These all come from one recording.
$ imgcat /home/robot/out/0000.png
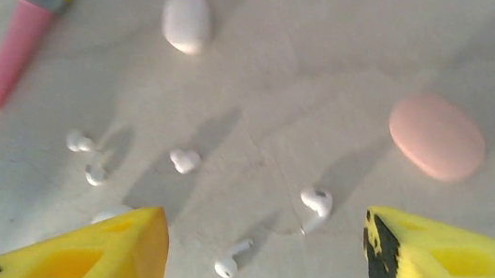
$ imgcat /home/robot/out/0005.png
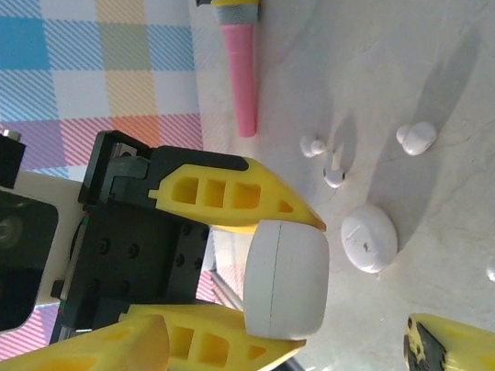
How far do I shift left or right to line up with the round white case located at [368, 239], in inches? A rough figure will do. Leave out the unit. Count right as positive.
2
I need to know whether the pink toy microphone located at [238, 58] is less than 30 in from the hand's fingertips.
yes
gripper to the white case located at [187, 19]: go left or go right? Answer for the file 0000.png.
left
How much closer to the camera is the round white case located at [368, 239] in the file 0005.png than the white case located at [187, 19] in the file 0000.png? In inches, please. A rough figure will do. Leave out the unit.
3
